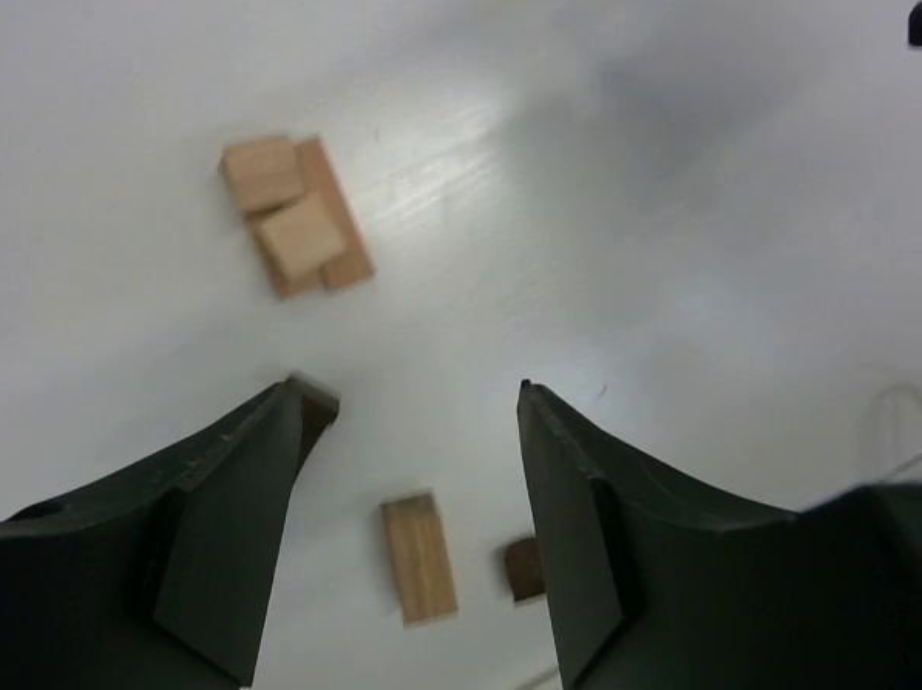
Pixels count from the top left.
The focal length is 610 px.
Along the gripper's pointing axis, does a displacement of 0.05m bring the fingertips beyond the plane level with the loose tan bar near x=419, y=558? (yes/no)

yes

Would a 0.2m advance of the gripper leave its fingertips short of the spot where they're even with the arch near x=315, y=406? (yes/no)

no

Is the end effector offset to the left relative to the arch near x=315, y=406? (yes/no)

no

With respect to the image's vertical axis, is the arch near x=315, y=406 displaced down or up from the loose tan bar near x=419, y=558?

up

